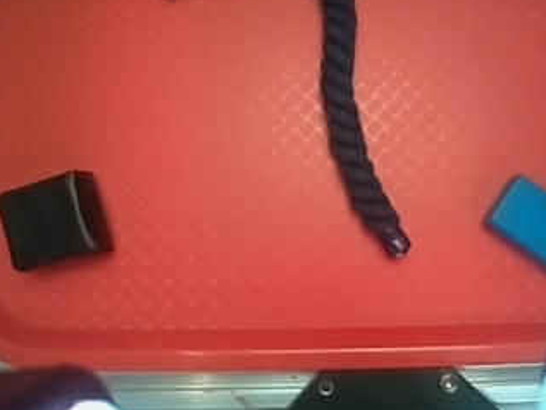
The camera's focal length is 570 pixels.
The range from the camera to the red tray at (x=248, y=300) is 29 cm.
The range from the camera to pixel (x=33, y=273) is 30 cm.
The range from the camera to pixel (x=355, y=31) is 29 cm.
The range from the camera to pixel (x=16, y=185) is 31 cm.
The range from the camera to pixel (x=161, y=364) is 28 cm.
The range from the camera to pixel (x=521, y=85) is 28 cm.
